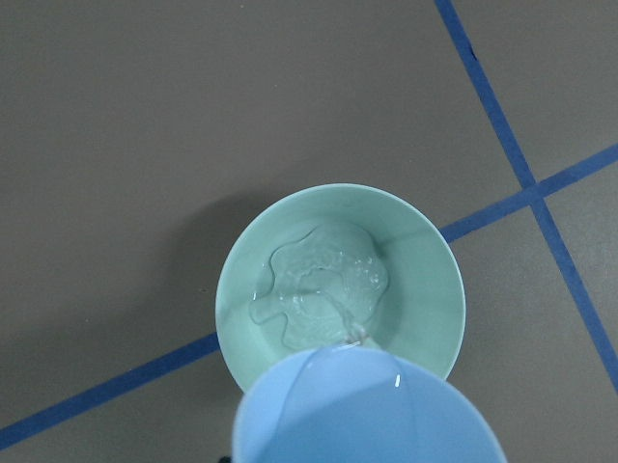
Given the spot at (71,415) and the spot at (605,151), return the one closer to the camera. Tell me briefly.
Should be the spot at (71,415).
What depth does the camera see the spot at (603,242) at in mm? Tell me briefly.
It's about 276 mm away.
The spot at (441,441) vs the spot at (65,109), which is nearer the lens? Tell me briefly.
Looks like the spot at (441,441).
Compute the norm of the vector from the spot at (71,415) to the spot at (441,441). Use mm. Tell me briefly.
Approximately 189 mm.
